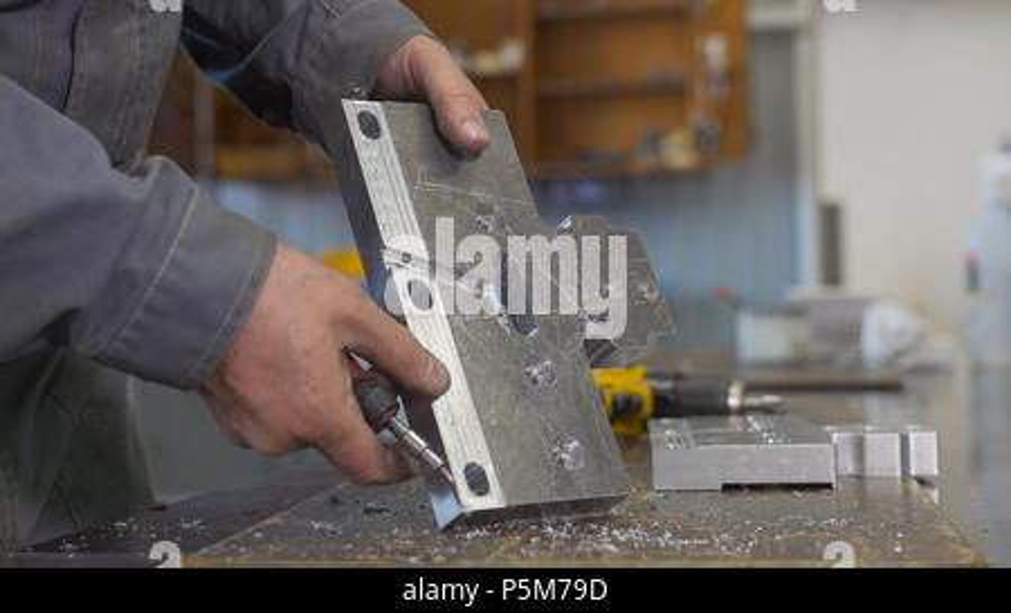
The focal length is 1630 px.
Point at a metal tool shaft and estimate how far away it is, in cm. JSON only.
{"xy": [419, 447], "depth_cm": 87.0}
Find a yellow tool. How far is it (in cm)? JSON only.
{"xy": [672, 398], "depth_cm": 131.0}
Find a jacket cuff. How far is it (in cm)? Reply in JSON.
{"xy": [194, 299], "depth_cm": 81.7}
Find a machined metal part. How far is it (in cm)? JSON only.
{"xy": [488, 353], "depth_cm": 90.3}
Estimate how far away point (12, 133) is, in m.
0.811
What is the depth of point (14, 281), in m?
0.811
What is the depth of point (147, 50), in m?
1.074
